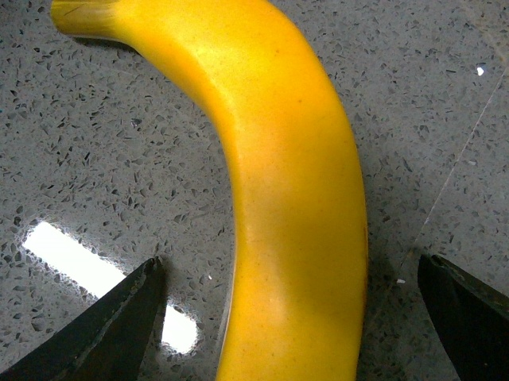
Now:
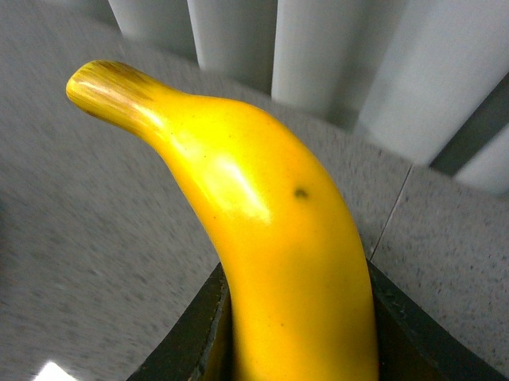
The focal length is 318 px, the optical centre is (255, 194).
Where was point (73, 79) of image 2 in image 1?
moved
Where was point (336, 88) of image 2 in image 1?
out of view
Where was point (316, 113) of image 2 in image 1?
out of view
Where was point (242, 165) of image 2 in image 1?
moved
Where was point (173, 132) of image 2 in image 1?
moved
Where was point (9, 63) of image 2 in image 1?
out of view
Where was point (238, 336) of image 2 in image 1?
moved
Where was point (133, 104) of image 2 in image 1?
moved
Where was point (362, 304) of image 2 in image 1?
on the gripper
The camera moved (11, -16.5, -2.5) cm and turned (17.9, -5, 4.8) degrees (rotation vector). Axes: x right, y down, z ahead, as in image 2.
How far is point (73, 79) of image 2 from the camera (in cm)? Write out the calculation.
Same point in image 1: it moved, so can't triangulate
Depth ~ 9.1 cm
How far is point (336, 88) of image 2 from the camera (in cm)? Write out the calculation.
Same point in image 1: out of view, so can't triangulate
Depth ~ 28.7 cm
